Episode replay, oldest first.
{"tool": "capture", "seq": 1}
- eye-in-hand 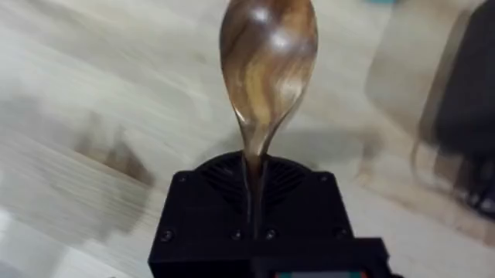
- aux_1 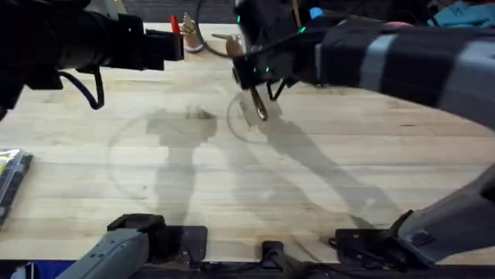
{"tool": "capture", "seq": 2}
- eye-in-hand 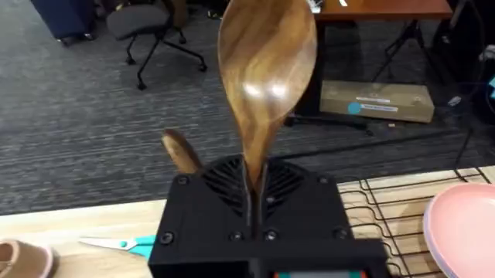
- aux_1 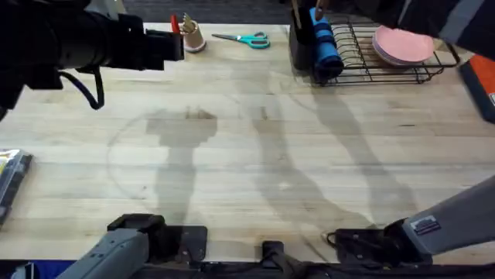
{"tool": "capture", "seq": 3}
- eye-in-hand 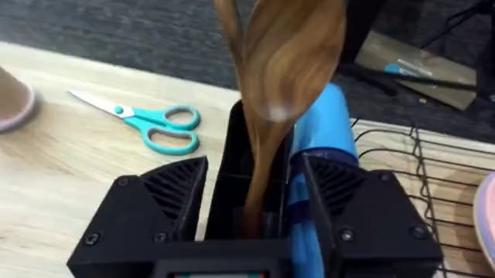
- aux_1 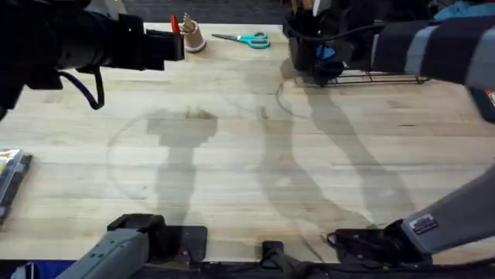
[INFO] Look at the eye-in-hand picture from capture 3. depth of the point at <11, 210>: 319 mm
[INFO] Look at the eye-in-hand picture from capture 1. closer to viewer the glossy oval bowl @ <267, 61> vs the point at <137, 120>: The glossy oval bowl @ <267, 61>
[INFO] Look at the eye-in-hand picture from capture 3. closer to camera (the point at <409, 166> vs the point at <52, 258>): The point at <52, 258>
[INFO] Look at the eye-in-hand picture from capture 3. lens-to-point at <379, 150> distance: 400 mm
